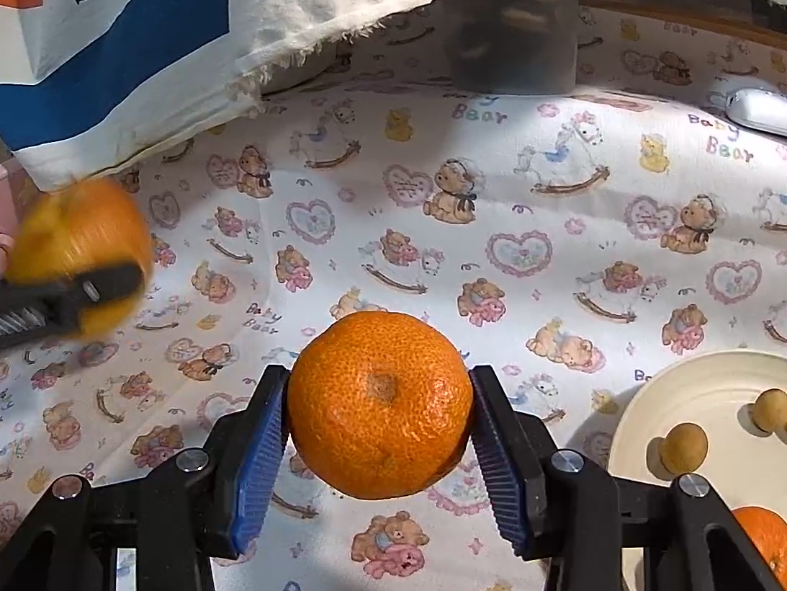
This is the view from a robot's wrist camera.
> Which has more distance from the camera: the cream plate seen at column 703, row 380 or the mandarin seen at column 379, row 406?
the cream plate
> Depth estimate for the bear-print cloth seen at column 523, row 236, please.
0.227 m
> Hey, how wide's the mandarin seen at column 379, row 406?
0.045 m
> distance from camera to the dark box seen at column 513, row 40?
0.209 m
